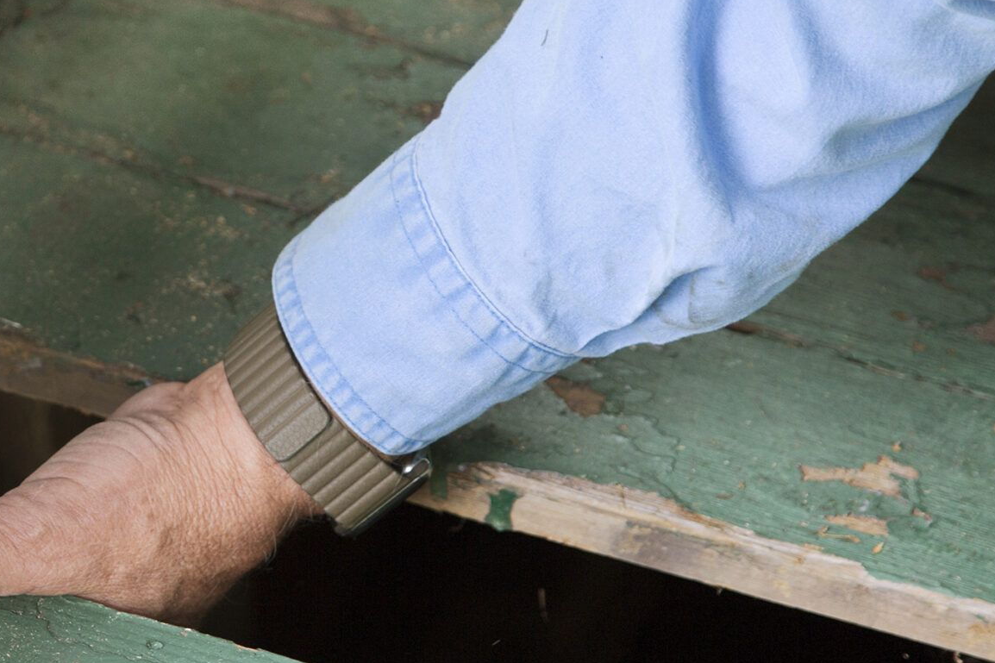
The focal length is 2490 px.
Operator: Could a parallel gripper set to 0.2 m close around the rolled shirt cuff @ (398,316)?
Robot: Yes.
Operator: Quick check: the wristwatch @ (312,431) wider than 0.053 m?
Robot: No.
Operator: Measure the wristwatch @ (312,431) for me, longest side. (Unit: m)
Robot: 0.080 m.
